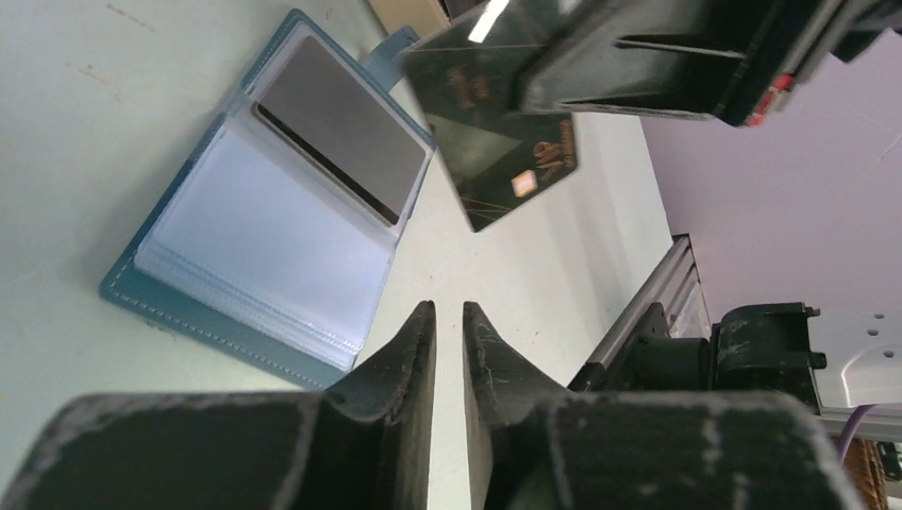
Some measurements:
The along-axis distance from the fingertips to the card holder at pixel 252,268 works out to 0.027 metres.
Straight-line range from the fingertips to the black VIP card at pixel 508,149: 0.064 metres.
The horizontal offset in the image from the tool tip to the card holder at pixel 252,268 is 0.076 metres left.
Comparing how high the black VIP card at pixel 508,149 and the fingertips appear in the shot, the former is higher.
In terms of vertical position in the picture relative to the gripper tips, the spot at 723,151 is further up.
